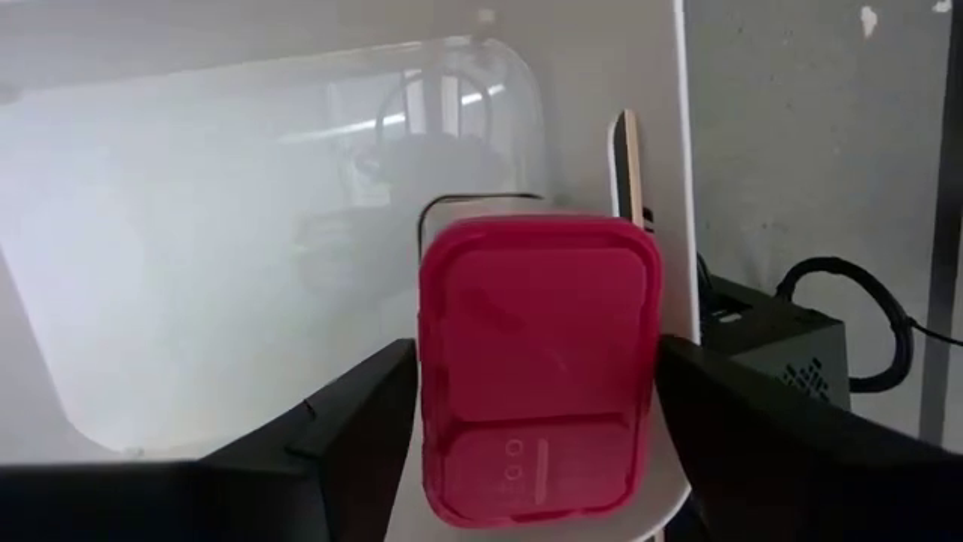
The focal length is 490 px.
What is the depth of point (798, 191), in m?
1.011
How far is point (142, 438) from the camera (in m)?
0.172
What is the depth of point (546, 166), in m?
0.165
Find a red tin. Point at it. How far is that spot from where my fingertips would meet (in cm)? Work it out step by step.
Where the fingertips would meet: at (533, 356), depth: about 10.9 cm
Red tin: at (540, 366), depth: about 9.1 cm
Ahead = object depth - fingertip depth = 9.1 - 10.9 = -1.8 cm
Right of the fingertips: about 0.0 cm
Down from the fingertips: about -0.1 cm
Total distance = sqrt(ahead^2 + right^2 + down^2) = sqrt((-1.8)^2 + 0.0^2 + (-0.1)^2) = 1.8 cm
